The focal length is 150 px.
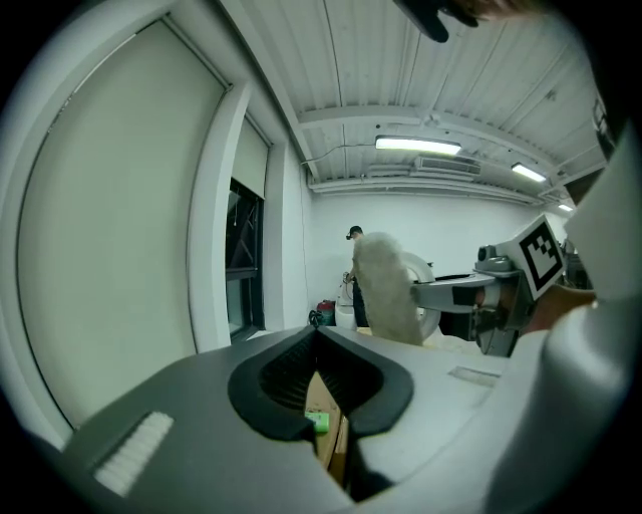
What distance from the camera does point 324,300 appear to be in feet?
9.187

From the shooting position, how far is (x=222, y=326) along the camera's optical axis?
0.689 metres

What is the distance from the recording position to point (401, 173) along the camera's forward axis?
2271 millimetres

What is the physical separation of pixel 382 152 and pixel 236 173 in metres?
2.218

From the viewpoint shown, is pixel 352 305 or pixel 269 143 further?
pixel 352 305

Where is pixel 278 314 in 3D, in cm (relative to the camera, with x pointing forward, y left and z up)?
(149.9, 41.7, -61.6)

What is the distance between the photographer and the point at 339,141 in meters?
1.894

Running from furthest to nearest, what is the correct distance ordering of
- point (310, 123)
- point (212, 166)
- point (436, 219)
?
point (436, 219) → point (310, 123) → point (212, 166)

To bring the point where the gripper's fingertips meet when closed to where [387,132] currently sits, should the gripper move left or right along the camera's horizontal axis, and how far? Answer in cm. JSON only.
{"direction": "right", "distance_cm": 94.1}

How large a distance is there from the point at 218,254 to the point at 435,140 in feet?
8.130

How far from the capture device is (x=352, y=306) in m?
2.414

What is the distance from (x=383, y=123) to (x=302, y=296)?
2606 mm

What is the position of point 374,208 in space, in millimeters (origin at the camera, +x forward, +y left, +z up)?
(2804, -1113, 943)

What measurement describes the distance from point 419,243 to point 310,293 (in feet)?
7.580

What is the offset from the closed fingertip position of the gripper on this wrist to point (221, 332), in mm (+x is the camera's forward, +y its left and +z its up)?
(567, 526, -358)

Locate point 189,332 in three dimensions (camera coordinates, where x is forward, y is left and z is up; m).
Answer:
(0.630, 0.712, -0.424)

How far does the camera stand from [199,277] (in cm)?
66.7

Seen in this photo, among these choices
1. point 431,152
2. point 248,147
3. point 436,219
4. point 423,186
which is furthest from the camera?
point 436,219

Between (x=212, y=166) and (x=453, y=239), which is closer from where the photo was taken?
(x=212, y=166)

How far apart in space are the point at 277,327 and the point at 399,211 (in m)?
2.901

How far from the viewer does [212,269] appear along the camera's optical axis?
2.157 ft

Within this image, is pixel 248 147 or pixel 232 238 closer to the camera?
pixel 248 147

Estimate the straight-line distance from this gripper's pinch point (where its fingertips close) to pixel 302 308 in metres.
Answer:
2.149

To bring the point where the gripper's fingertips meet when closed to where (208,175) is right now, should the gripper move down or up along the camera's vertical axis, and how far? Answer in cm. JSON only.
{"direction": "up", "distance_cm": 50.9}

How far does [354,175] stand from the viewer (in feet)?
9.228

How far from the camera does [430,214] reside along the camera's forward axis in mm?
2594

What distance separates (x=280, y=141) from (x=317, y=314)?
8.884ft
